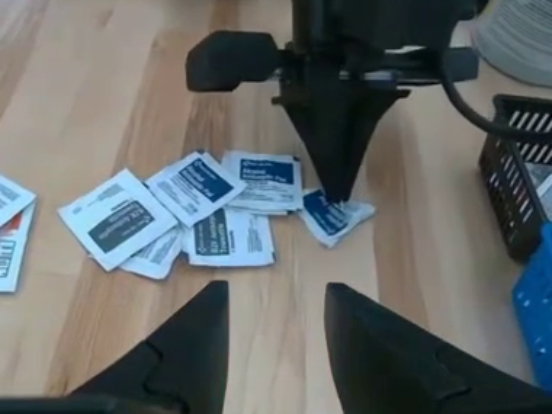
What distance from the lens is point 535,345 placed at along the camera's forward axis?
0.27 m

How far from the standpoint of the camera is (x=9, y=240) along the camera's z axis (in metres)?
0.26

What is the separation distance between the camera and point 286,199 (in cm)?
31.4

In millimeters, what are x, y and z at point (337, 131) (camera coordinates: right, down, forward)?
(37, -46, 293)

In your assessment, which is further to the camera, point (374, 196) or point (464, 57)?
point (374, 196)

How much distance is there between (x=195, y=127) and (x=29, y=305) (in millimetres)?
169

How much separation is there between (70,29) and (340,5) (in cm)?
25.5

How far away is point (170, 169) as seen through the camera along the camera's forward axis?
31.4 cm

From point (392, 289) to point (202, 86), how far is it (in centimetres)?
16.6

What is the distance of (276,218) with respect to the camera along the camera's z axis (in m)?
0.31

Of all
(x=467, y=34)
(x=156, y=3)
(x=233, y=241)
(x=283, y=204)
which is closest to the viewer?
(x=233, y=241)

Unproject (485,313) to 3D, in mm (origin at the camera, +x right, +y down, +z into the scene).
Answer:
(124, 63, 291)

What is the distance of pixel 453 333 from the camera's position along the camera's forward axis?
279mm

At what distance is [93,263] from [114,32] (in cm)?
22.9

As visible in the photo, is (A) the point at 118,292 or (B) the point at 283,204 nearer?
(A) the point at 118,292

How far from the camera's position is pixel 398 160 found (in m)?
0.36

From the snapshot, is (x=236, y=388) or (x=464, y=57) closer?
(x=236, y=388)

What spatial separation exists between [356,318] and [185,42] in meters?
0.37

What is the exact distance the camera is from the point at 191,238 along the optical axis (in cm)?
28.4

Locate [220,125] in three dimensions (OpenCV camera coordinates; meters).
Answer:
(-0.042, -0.060, 0.350)

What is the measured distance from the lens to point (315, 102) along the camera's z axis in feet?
0.93

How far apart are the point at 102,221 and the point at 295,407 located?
0.15 metres

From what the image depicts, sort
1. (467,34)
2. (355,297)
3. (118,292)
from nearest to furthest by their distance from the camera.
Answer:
(355,297)
(118,292)
(467,34)
